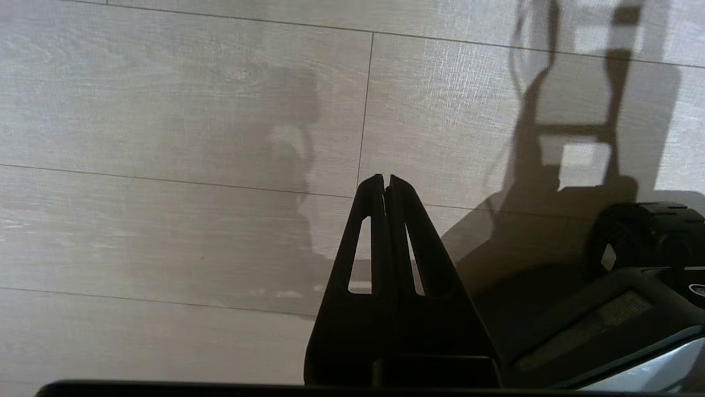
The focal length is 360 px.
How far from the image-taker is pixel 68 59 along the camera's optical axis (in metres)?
0.404

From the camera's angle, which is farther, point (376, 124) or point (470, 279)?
point (470, 279)

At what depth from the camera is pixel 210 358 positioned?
1.884ft

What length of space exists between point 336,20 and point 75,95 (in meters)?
0.320

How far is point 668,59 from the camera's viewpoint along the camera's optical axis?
0.391 meters

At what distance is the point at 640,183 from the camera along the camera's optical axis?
448mm

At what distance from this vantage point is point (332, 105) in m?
0.418

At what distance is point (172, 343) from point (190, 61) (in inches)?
16.92

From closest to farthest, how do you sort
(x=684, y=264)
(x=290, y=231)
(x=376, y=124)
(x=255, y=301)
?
(x=684, y=264)
(x=376, y=124)
(x=290, y=231)
(x=255, y=301)

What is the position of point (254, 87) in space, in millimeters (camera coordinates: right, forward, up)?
(-115, 412, 131)

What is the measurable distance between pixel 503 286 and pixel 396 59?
33.8cm

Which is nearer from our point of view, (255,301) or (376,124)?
(376,124)

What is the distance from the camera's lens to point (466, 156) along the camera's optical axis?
1.440 feet

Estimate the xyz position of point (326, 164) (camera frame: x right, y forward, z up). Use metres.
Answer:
(-0.035, 0.446, 0.046)

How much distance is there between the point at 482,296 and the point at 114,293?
544mm

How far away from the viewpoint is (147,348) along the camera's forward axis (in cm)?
57.1

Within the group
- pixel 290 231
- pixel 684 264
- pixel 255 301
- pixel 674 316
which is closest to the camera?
pixel 674 316

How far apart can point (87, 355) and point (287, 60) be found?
576 mm

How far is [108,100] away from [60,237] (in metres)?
0.223

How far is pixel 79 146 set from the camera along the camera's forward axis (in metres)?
0.444

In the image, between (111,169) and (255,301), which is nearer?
(111,169)

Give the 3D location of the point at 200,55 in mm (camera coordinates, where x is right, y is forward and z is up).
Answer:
(-172, 400, 163)

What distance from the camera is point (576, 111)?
0.415 meters
